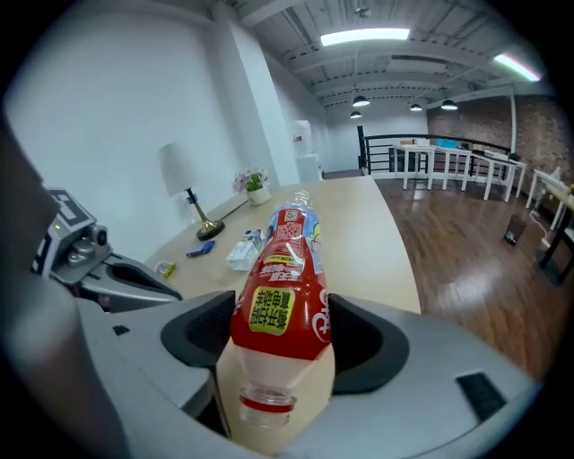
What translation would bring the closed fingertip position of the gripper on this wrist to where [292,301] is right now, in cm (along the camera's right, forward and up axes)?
(1.2, -2.8, 0.7)

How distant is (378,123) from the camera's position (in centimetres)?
415.6

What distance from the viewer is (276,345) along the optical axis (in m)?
0.07

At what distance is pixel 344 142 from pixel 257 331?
6702mm

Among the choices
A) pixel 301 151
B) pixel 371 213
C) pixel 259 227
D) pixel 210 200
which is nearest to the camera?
pixel 371 213

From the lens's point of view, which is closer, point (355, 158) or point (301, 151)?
point (301, 151)

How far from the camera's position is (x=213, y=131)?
2.783ft

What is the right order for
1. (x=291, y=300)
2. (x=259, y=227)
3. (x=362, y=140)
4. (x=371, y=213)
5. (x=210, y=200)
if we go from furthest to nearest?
1. (x=362, y=140)
2. (x=210, y=200)
3. (x=259, y=227)
4. (x=371, y=213)
5. (x=291, y=300)

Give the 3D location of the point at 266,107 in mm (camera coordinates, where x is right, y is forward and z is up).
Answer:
(-161, 1007, 1115)

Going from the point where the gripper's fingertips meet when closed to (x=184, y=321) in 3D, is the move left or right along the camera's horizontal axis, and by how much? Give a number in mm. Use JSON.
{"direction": "left", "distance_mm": 47}

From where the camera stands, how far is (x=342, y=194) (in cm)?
52.1

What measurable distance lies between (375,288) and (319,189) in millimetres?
528

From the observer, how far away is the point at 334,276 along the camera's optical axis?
22.8cm

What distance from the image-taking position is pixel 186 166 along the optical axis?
37.6 centimetres

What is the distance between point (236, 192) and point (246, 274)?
1.456 feet

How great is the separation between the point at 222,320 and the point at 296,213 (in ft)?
0.36

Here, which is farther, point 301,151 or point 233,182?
point 301,151

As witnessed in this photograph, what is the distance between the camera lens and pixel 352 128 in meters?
4.70

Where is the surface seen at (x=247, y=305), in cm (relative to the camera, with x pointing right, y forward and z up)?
(-2.5, 8.3, -5.2)

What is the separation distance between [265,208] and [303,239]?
1.664 feet

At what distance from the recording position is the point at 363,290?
0.621ft

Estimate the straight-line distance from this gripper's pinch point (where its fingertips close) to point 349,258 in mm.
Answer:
200

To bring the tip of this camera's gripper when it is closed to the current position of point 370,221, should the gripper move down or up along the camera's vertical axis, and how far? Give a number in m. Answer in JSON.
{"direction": "up", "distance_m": 0.068}

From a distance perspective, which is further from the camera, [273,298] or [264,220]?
[264,220]

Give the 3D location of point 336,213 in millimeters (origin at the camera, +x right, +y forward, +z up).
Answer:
(163, 405, 43)

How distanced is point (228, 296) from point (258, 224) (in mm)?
398

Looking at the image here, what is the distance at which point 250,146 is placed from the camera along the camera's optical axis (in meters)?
1.11
